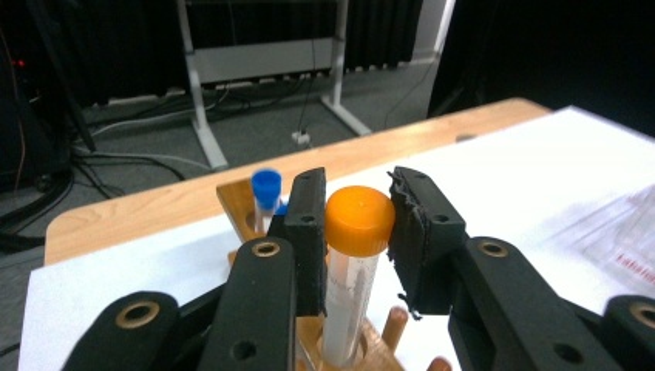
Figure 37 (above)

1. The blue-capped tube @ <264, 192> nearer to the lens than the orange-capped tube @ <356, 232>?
nope
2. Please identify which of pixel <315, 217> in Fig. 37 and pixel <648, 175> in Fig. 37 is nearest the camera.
pixel <315, 217> in Fig. 37
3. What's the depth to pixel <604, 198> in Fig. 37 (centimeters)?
39.8
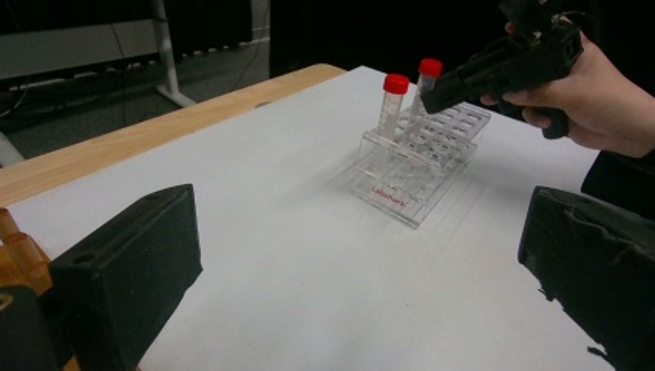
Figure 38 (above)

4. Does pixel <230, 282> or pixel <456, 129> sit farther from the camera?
pixel <456, 129>
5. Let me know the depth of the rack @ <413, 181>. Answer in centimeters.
31.5
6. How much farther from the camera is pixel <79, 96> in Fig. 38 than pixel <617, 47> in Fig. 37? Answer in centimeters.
75.4
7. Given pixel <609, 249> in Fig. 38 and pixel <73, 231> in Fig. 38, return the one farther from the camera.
pixel <73, 231> in Fig. 38
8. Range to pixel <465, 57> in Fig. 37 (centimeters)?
142.6
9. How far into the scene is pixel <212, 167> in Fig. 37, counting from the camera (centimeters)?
142.7
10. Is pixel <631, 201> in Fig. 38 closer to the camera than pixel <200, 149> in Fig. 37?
yep
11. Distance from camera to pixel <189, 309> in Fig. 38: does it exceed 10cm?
yep
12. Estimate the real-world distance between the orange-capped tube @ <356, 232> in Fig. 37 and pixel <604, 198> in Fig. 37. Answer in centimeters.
45.1
